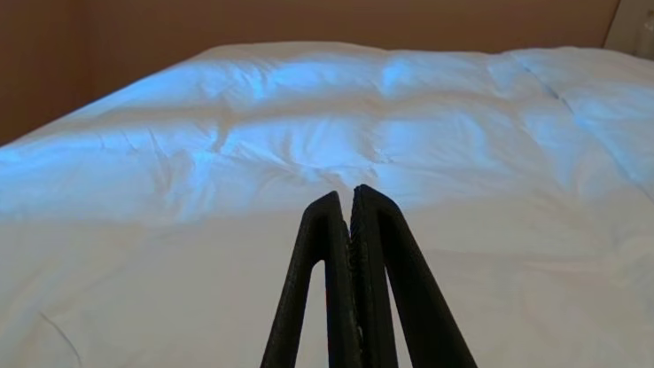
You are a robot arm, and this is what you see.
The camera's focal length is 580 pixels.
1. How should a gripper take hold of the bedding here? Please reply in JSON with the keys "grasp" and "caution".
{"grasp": "pinch a raised fold of the fabric between the fingertips", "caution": "pull gently so the cloth doesn't snag or tear"}
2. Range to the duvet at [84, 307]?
651 millimetres
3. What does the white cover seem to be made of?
It seems to be made of soft, wrinkled fabric.
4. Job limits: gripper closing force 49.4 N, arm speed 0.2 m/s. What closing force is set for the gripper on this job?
49.4 N
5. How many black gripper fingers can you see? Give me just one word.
Two
